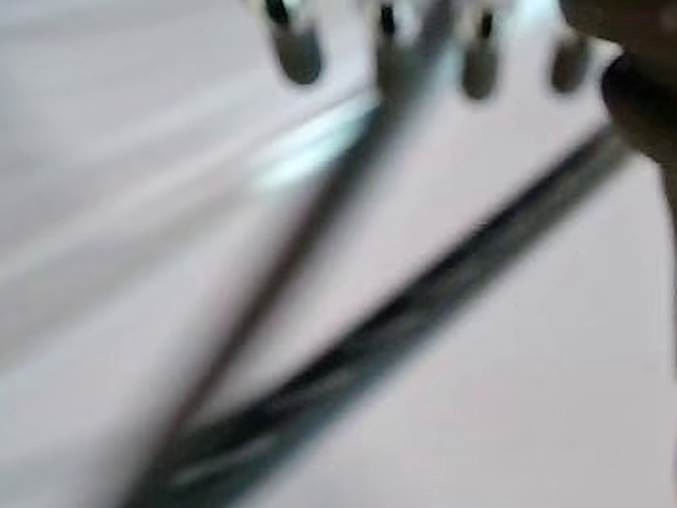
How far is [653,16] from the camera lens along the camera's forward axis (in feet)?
0.174

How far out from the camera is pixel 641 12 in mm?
55

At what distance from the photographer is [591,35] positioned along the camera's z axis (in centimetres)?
6.6

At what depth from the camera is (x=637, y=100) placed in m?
0.064
